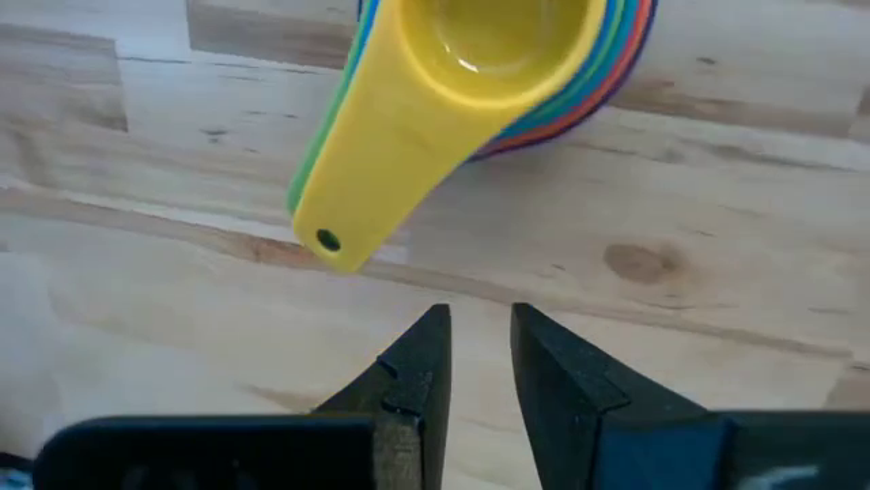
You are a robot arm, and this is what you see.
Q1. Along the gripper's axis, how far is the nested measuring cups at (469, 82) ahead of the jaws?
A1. 3.4 centimeters

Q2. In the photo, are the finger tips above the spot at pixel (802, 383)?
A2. yes

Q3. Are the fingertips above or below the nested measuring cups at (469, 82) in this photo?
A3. below

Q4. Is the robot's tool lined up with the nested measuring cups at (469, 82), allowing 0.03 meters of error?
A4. no

